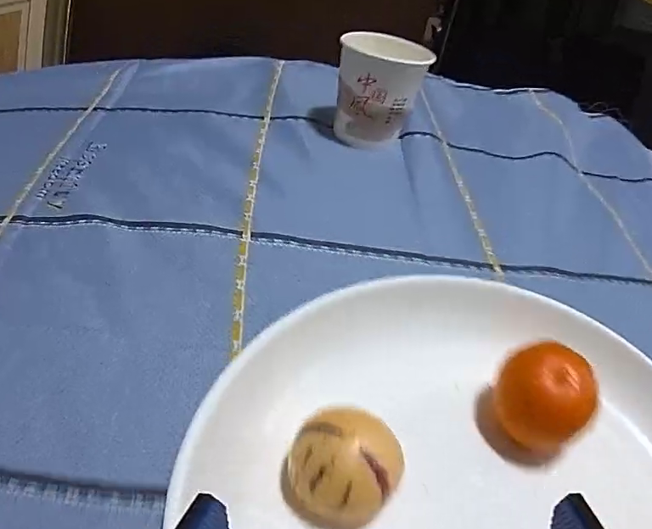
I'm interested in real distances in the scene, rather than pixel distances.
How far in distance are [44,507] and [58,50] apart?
1.134 metres

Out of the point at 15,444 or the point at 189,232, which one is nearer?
the point at 15,444

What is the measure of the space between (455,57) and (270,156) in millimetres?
956

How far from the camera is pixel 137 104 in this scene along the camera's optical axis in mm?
426

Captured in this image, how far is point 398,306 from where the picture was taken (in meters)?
0.233

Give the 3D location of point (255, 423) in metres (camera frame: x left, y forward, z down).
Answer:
(0.027, 0.182, 0.057)

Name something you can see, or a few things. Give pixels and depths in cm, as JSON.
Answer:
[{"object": "yellow purple-streaked melon", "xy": [342, 480], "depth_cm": 15.9}, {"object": "white plate", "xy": [650, 422], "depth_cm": 21.9}, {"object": "paper cup", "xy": [381, 90], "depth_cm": 38.0}]

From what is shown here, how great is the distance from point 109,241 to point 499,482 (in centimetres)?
24.3

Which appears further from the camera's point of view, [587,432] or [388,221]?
[388,221]

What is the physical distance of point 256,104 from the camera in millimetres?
448

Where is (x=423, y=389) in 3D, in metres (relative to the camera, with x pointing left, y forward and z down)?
(-0.043, 0.225, 0.055)

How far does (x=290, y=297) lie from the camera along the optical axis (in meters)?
0.273

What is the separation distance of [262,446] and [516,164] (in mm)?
367

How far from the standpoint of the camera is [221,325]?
251mm

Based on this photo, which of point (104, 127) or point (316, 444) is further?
point (104, 127)

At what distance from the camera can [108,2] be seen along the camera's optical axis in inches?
40.18

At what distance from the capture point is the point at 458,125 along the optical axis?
48.7cm

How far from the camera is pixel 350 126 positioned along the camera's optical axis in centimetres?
41.0
